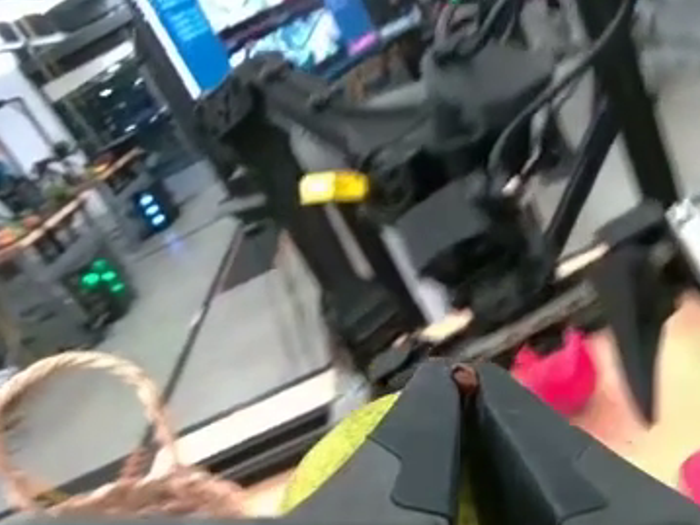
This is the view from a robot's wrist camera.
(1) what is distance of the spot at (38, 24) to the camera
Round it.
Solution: 207 in
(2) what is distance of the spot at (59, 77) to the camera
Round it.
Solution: 213 in
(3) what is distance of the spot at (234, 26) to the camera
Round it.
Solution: 56 in
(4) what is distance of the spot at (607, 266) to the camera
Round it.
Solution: 12 in
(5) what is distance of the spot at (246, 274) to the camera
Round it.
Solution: 175 in
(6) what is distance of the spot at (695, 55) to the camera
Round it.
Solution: 156 in
